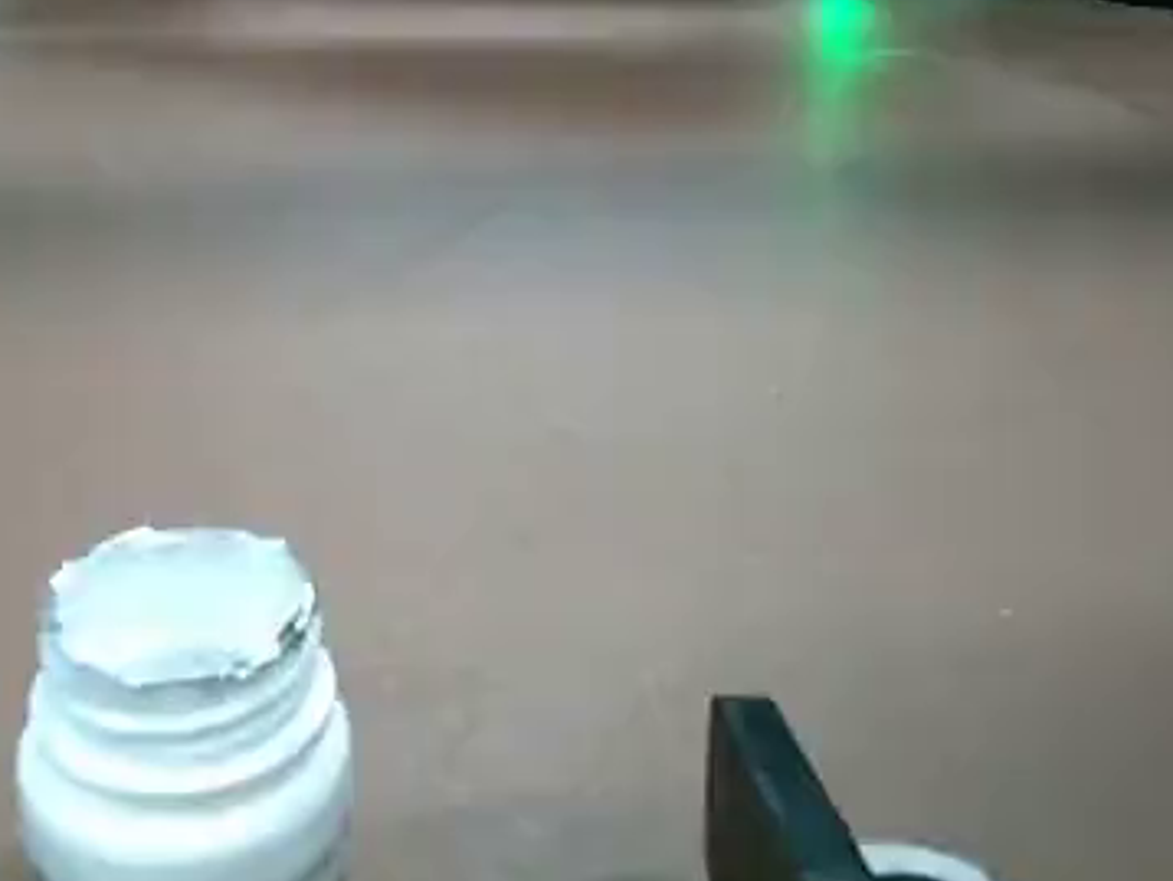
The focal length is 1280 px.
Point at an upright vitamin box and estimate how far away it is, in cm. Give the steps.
Pixel: (181, 790)
Edge pixels: (21, 797), (352, 797)
Size in pixels = 352 − 21 = 331 px
Physical size ≈ 3.2 cm
Depth = focal length × physical size ÷ size in pixels = 1280 × 3.2 ÷ 331 = 12.4 cm
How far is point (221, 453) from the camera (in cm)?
26.7
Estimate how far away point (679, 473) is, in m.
0.264
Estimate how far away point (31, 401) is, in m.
0.288
